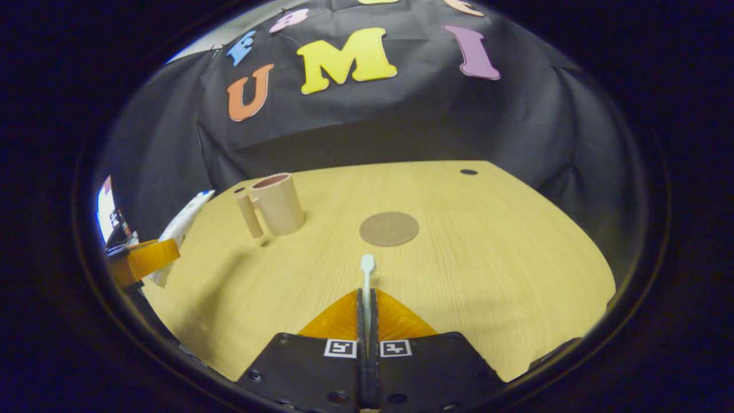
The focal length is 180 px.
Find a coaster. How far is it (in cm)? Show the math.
Pixel: (389, 228)
Edge pixels: (359, 232), (418, 226)
Span in pixels = √((418 − 359)² + (232 − 226)²) = 59 px
Real span ≈ 9.0 cm
Depth = focal length × real span ÷ span in pixels = 180 × 9.0 ÷ 59 = 27.5 cm
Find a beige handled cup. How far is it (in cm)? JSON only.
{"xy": [278, 203], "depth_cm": 25.8}
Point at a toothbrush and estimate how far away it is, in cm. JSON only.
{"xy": [367, 275], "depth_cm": 15.3}
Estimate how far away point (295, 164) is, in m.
0.706
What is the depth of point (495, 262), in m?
0.177
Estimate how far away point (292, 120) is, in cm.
59.4
